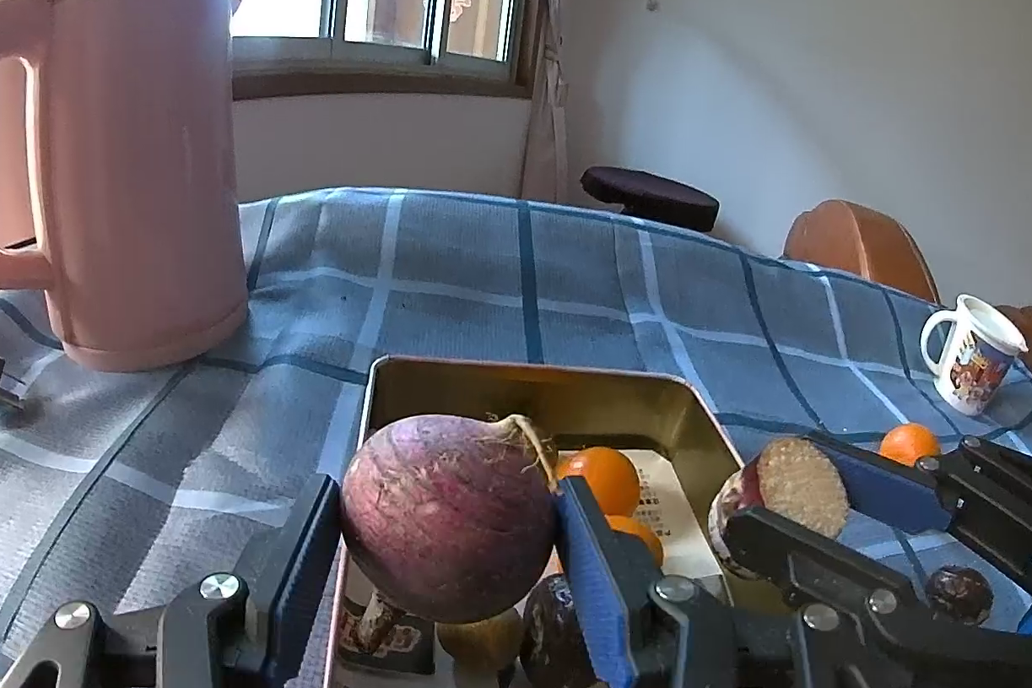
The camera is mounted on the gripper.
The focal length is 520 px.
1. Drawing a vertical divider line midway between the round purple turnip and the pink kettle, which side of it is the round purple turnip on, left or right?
right
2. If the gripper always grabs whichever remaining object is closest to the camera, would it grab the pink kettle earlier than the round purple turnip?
no
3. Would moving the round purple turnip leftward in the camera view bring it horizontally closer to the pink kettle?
yes
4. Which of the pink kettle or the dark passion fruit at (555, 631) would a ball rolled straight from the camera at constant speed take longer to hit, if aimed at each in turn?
the pink kettle
